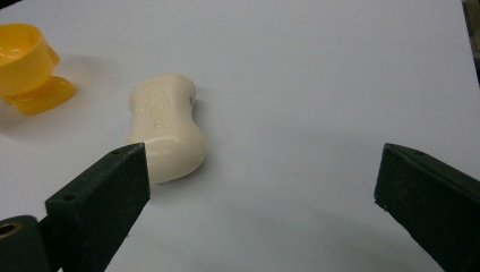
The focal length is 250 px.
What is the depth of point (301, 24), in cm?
27.0
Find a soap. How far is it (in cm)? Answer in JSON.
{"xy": [165, 128], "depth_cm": 13.9}
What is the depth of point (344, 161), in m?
0.144
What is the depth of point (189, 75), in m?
0.233
